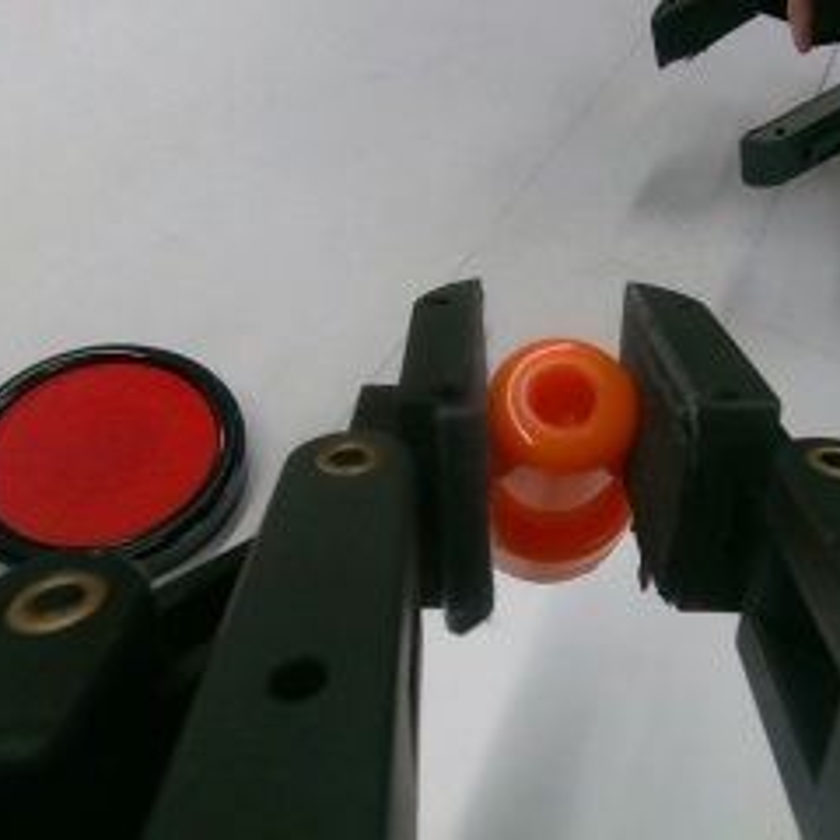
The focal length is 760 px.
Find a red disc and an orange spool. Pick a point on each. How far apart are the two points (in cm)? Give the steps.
Red disc: pixel (99, 446), depth ≈ 19.1 cm
Orange spool: pixel (565, 411), depth ≈ 10.4 cm
Offset in the image plane ≈ 11.0 cm
Depth offset = 19.1 − 10.4 = 8.7 cm
Straight-line distance = √(offset in the image plane² + depth offset²) = √(11.0² + 8.7²) = 14.0 cm
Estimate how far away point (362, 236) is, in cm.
26.8
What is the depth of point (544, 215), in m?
0.292
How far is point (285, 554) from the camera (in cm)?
6.4
